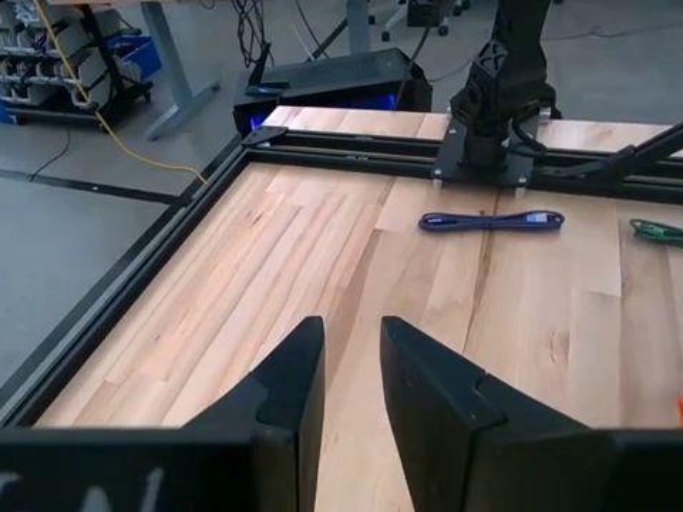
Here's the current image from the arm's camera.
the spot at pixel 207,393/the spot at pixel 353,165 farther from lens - the spot at pixel 353,165
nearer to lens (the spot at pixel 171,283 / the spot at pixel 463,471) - the spot at pixel 463,471
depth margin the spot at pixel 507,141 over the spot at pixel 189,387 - 164 millimeters
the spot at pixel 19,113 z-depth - 3085 millimeters
